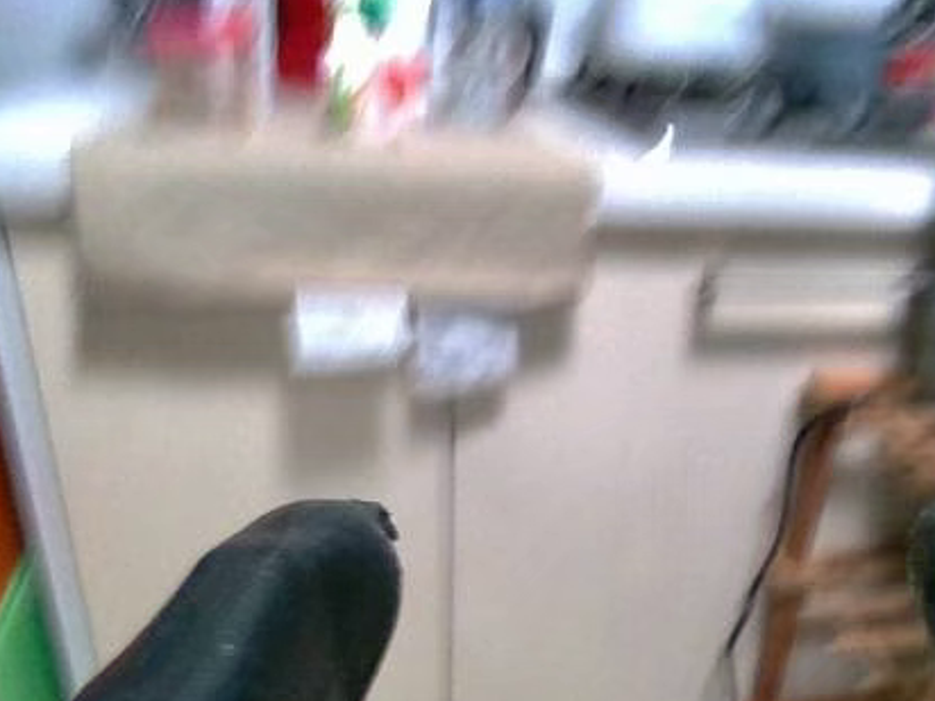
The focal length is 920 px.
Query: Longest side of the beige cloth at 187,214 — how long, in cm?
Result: 30 cm or so.
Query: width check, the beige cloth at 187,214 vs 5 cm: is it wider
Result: Yes.
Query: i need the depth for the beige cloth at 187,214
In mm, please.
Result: Maybe 531 mm.
